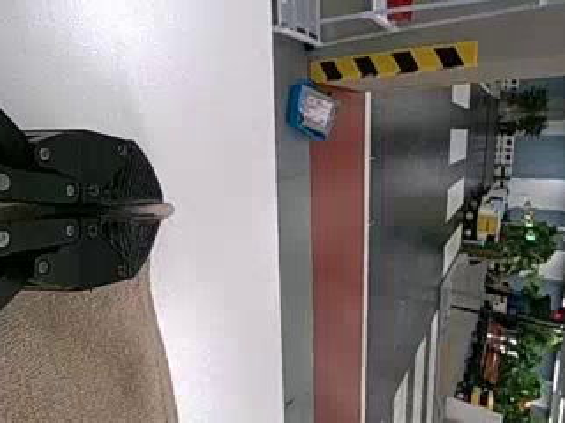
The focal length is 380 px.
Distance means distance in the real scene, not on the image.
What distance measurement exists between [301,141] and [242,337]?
1.713 meters

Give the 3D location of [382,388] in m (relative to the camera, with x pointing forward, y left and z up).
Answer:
(3.740, -0.983, -1.749)

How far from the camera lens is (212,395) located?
314 millimetres

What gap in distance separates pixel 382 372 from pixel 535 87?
12390mm

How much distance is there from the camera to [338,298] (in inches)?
102.18

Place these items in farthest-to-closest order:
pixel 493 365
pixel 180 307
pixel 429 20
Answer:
pixel 493 365 → pixel 429 20 → pixel 180 307

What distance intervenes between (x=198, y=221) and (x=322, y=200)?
199.9 cm

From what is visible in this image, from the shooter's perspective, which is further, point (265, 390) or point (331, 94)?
point (331, 94)

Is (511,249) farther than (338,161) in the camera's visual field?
Yes

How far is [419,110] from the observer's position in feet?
13.532

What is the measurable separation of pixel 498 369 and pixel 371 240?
9501 mm

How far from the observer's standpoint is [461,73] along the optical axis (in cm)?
187.7

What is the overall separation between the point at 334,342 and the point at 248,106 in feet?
8.230

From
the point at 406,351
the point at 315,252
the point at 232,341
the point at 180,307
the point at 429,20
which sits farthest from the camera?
the point at 406,351

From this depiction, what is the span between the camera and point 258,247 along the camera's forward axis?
13.75 inches

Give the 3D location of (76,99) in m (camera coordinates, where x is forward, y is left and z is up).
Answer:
(0.201, 0.108, 0.059)

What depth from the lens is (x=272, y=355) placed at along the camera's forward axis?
15.15 inches

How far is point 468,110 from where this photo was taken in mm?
7374

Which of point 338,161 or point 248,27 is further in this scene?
point 338,161

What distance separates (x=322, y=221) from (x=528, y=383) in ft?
32.889

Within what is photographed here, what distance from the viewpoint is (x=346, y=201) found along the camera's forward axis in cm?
258.4

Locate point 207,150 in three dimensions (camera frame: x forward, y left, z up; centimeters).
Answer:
(28.5, 5.6, 4.5)

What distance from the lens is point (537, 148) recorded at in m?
12.675
